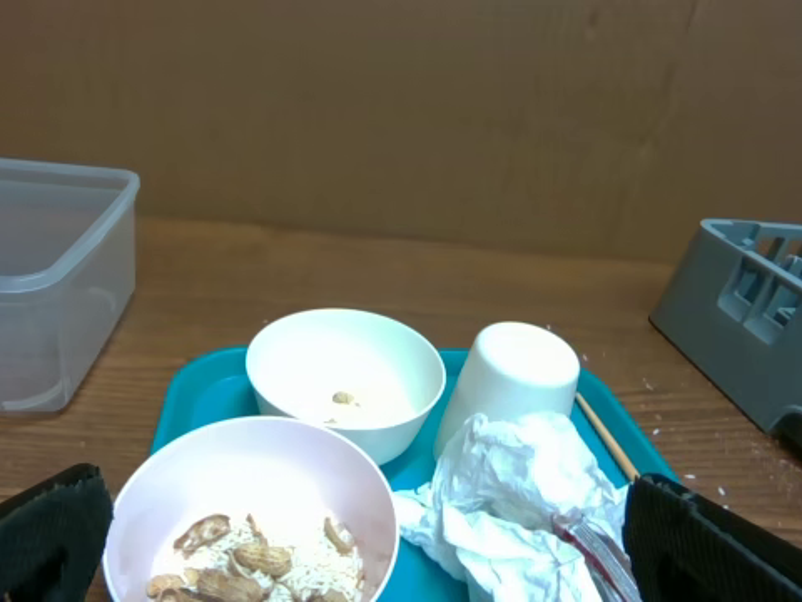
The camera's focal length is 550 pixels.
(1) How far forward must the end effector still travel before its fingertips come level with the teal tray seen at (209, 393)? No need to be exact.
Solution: 222 millimetres
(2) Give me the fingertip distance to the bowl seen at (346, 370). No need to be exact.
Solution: 274 millimetres
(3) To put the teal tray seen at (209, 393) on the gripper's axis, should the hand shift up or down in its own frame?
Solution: Down
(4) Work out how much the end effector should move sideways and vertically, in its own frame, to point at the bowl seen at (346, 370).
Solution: Left: 15 millimetres; down: 131 millimetres
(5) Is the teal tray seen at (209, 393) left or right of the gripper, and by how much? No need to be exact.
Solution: Left: 104 millimetres
